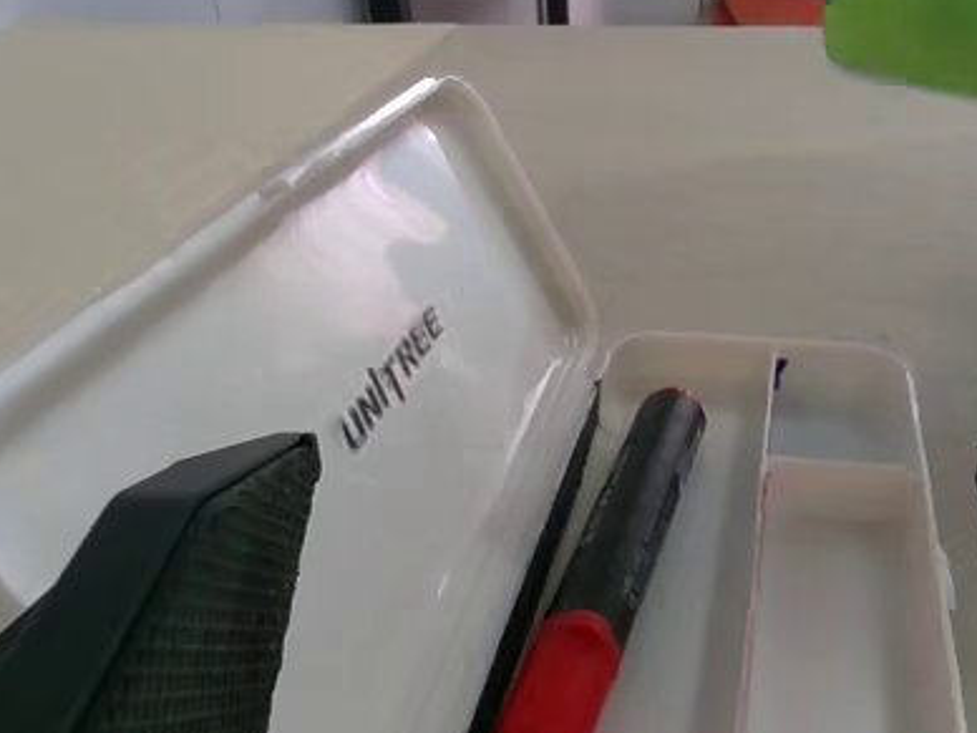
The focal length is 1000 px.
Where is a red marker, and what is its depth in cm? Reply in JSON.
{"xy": [570, 666], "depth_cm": 18.3}
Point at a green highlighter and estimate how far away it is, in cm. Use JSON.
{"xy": [950, 3], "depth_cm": 14.9}
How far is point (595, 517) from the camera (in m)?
0.224
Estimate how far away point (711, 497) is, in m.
0.245
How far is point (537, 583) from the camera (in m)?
0.211
